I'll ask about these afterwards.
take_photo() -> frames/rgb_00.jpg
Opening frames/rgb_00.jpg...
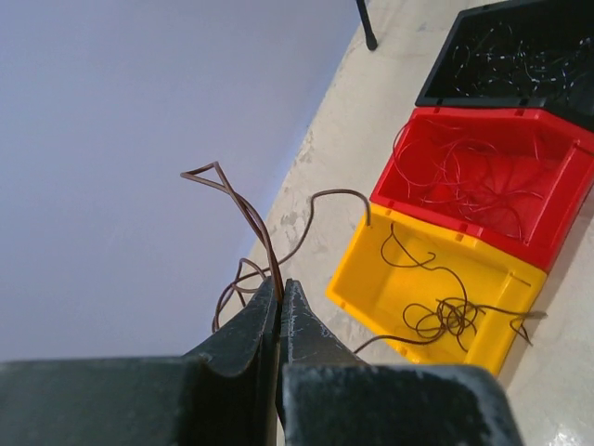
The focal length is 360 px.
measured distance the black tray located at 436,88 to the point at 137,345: 677 millimetres
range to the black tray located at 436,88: 407 millimetres
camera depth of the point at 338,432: 30 millimetres
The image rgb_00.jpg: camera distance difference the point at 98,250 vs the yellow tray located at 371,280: 177 millimetres
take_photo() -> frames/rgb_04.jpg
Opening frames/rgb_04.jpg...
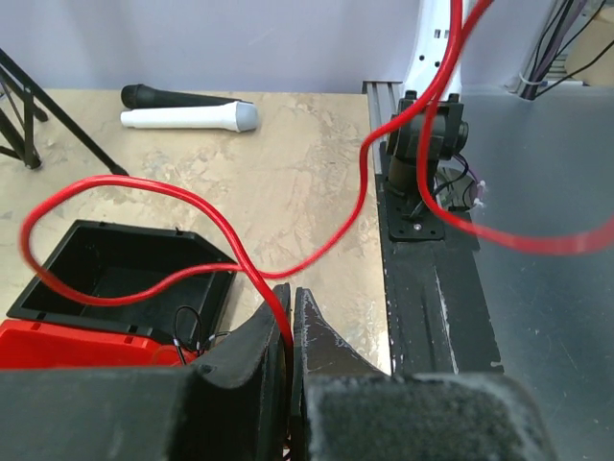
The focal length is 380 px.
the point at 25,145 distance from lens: 545 millimetres
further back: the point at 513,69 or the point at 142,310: The point at 513,69
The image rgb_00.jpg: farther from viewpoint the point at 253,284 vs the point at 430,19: The point at 253,284
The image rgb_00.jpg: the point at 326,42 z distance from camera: 724 millimetres
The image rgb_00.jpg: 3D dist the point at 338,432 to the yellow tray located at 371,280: 420 millimetres
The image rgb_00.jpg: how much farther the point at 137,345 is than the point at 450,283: 311 millimetres
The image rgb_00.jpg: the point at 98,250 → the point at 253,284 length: 275 millimetres
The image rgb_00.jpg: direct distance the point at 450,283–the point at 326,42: 558 millimetres
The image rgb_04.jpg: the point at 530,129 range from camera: 626 millimetres
